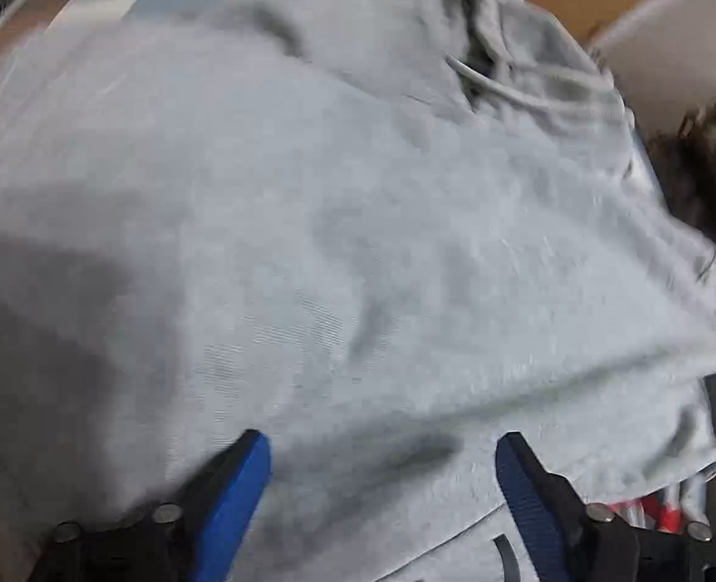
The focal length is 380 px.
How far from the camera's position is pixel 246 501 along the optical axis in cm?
8.5

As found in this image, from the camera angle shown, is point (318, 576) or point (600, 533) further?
point (318, 576)

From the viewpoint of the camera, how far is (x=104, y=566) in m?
0.05

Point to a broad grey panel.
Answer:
[320,260]

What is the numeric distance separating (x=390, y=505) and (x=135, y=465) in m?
0.08

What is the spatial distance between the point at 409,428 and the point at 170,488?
82mm

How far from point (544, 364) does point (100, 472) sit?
17.7 centimetres

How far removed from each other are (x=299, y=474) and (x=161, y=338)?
0.06 metres

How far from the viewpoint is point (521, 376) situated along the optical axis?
0.485 ft

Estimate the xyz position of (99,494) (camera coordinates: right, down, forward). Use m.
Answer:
(-0.078, 0.056, 0.080)

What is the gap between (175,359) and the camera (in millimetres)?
103

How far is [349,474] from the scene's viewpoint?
11.2 cm

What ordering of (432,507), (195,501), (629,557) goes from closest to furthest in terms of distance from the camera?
(629,557) < (195,501) < (432,507)

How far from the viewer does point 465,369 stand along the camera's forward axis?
0.459ft

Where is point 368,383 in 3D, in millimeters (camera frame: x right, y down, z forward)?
(3, 32, 128)

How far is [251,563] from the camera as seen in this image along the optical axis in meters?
0.09

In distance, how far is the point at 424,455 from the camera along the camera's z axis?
120mm

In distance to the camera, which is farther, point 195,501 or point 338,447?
point 338,447
